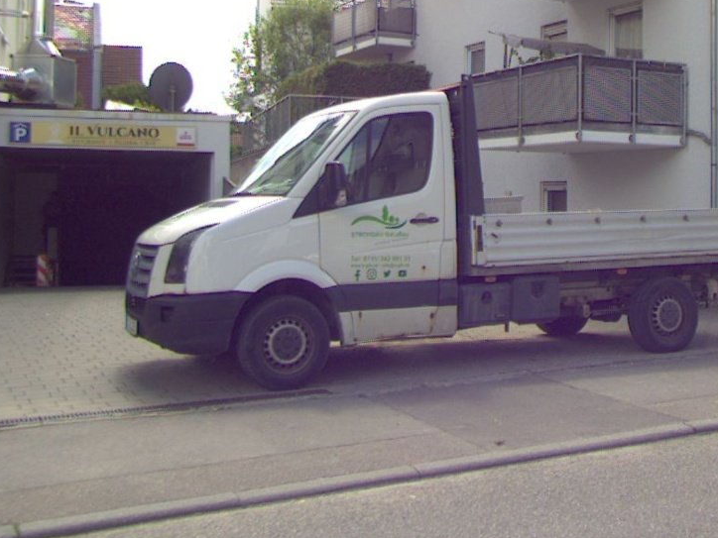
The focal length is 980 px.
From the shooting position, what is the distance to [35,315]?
10967mm

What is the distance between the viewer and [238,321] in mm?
7465

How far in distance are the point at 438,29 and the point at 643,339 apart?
13635 mm

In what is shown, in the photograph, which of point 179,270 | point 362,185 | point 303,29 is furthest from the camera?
point 303,29

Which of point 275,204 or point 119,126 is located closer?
point 275,204

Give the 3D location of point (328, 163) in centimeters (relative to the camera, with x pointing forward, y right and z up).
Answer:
(754, -22, 78)

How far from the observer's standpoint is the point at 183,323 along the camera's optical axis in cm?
734

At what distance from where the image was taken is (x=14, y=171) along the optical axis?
82.3ft

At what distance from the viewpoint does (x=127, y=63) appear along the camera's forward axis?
71064 mm

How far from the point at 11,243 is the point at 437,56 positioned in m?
11.7

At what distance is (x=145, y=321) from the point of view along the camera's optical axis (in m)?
7.67

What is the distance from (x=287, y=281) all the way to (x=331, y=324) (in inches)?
19.2

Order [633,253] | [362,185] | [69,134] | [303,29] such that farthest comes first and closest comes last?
[303,29]
[69,134]
[633,253]
[362,185]

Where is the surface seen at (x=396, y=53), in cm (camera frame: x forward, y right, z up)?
(2314, 90, 498)

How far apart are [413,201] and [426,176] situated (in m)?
0.23

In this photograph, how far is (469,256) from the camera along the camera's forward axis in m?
8.03

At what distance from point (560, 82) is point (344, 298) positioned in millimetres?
7215

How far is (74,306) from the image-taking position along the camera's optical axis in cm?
1179

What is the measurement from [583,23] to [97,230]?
30.3 metres

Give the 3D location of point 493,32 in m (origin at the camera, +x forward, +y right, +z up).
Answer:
(19.18, 2.71, 4.57)

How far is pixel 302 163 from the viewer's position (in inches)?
299

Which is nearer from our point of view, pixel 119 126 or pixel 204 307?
pixel 204 307
